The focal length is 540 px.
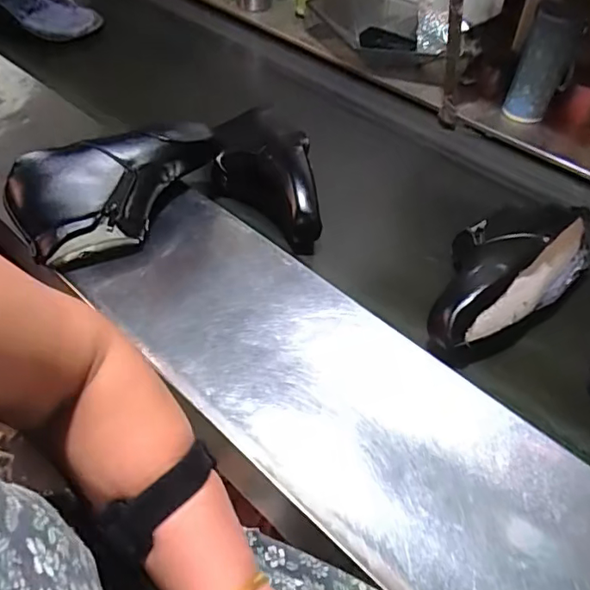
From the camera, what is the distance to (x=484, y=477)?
20.64 inches

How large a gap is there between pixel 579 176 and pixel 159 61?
745mm

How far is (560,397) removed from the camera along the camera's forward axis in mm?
633

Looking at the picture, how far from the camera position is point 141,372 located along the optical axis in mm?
349

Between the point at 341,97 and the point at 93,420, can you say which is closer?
the point at 93,420

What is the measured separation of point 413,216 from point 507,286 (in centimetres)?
25.9

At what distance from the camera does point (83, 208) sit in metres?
0.646

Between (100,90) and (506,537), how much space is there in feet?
3.351

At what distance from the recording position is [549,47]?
887 millimetres

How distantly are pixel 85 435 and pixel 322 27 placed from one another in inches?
40.90

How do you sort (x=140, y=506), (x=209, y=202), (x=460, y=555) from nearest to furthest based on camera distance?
(x=140, y=506) → (x=460, y=555) → (x=209, y=202)

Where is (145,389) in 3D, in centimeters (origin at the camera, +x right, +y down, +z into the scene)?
(-9.6, 6.1, 34.5)

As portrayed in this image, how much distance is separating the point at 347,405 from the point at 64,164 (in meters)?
0.435

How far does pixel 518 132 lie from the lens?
0.964m

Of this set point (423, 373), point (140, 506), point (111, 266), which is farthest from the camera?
point (111, 266)

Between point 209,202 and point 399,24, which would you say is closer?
point 209,202

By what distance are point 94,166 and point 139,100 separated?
18.39 inches

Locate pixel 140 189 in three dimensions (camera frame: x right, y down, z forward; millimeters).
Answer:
(-197, -135, 682)

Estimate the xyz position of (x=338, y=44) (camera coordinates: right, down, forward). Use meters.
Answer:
(0.091, -0.533, 1.147)

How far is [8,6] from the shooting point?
1.067 meters

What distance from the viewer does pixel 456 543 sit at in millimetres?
483

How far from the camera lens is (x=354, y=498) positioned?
0.500m

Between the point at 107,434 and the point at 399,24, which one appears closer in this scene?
the point at 107,434
